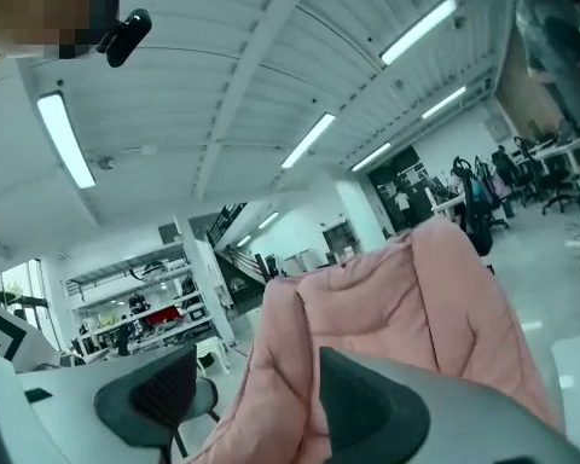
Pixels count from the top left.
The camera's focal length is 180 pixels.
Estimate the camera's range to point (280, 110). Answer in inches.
That's 98.8in.
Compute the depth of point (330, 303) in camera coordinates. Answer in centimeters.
51.5cm, roughly.
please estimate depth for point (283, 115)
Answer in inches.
Maybe 103.3in.
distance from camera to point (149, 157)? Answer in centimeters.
It's roughly 199.5cm from the lens.
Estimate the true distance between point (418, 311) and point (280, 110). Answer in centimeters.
Roughly 293.3cm.
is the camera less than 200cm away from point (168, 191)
no
